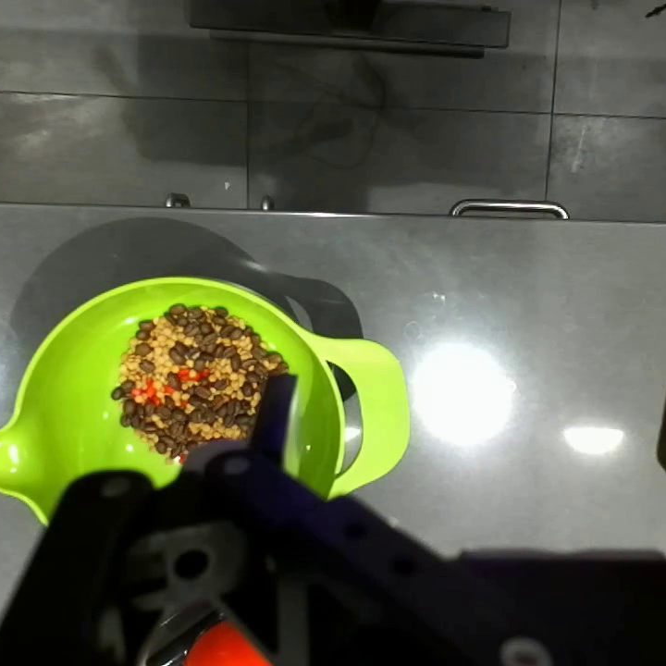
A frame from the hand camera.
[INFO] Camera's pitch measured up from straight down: 10 degrees
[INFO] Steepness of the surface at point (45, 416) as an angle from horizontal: 77 degrees
